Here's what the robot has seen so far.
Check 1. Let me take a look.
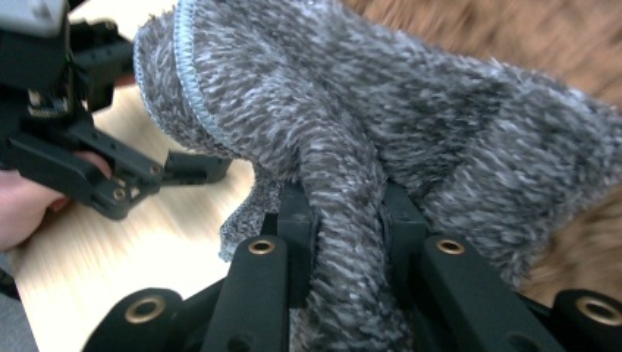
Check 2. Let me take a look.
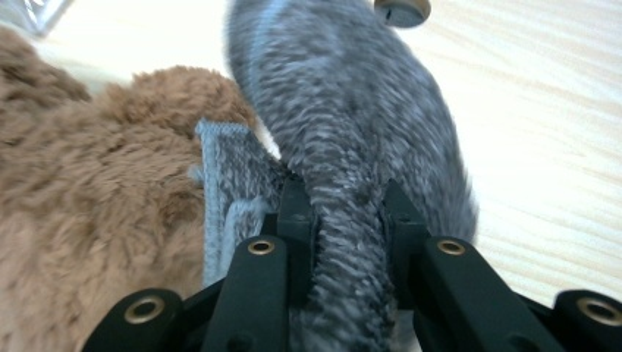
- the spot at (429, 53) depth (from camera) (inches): 10.4
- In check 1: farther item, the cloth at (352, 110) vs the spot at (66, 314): spot at (66, 314)
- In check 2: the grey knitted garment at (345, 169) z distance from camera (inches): 3.4
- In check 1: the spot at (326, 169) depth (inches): 3.5
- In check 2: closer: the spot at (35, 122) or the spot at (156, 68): spot at (35, 122)
